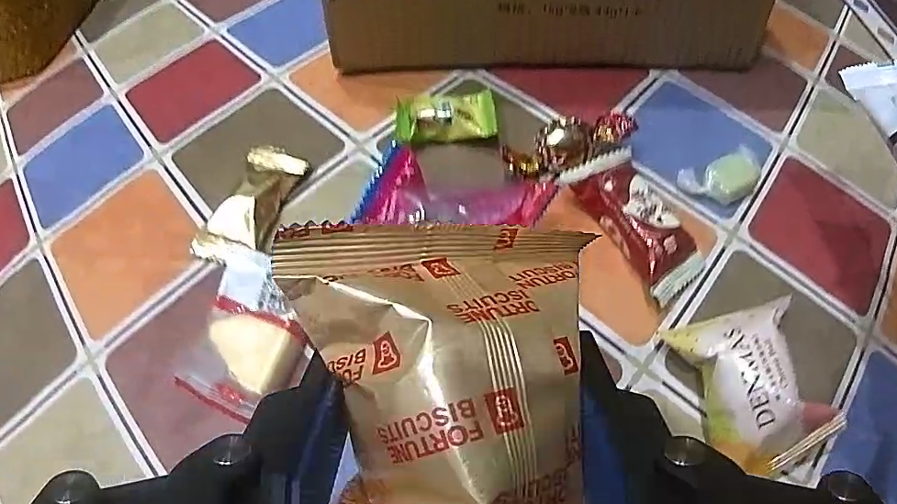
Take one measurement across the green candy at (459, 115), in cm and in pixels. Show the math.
Physical size ≈ 4.5 cm
Endpoints: (395, 119), (496, 114)
Size in pixels = sqrt((496 - 395)^2 + (119 - 114)^2) = 101 px
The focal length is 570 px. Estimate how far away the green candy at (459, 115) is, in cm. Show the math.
Distance = focal length * physical size / size in pixels = 570 * 4.5 / 101 = 25.4 cm
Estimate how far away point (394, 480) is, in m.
0.084
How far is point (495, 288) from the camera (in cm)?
10.1
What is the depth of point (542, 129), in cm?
23.2
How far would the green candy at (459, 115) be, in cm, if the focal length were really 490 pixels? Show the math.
Distance = focal length * physical size / size in pixels = 490 * 4.5 / 101 = 21.8 cm
